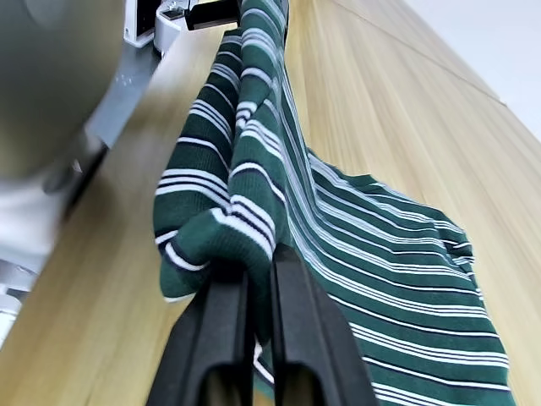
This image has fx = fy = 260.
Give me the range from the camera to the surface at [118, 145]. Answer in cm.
Approximately 20.0cm.
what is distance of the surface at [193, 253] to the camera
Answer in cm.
Approximately 7.0cm.
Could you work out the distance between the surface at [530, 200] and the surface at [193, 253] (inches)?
Approximately 23.7in.
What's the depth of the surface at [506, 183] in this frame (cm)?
Approximately 43.8cm.
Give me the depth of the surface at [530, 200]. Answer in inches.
Approximately 17.3in.
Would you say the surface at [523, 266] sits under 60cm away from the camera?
Yes.
